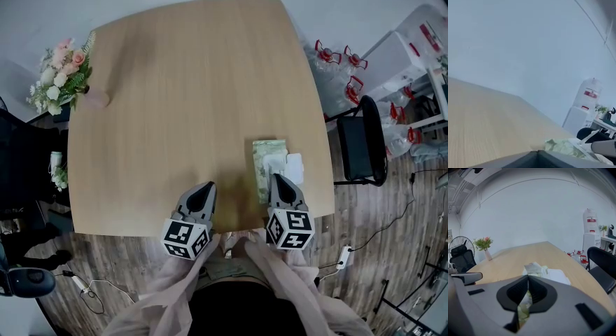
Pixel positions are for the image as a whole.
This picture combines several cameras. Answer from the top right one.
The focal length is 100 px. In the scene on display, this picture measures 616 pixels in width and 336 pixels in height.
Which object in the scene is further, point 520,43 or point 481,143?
point 520,43

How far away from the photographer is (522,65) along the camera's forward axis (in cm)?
96.1

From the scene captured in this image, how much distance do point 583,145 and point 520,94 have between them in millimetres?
835

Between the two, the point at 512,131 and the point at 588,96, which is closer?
the point at 512,131

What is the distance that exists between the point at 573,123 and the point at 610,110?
1840mm

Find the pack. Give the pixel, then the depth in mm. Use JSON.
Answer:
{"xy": [563, 148], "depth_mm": 198}

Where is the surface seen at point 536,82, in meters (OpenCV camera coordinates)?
(0.042, -0.022, 1.062)

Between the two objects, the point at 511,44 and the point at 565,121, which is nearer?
the point at 511,44

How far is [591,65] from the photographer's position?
4.932 ft

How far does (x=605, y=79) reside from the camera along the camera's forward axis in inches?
72.05

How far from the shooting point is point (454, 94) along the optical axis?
0.403 metres

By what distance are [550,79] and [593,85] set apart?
676mm

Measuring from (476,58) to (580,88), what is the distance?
1.339 meters

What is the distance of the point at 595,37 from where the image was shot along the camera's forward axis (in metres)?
1.440

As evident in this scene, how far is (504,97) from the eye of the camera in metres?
0.705

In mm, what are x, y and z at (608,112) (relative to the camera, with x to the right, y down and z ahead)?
(2005, 697, 2301)

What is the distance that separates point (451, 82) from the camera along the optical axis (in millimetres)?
560

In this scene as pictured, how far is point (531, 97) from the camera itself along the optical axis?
3.492 ft
